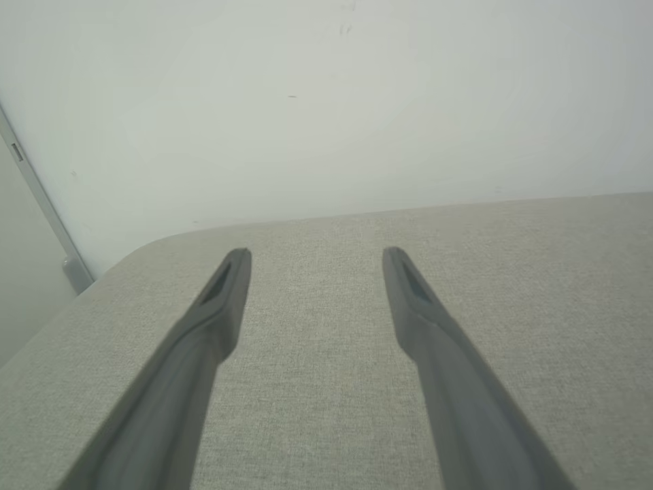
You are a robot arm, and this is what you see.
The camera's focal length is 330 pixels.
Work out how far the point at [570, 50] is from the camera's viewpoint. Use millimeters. 515 mm
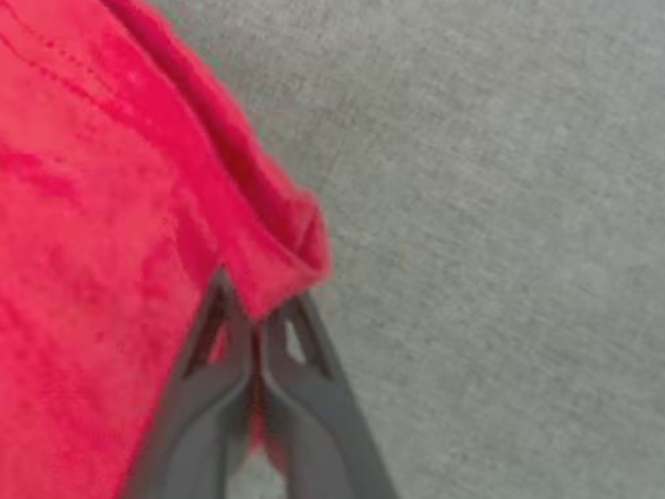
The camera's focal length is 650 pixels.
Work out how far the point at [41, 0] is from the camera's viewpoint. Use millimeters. 128 mm
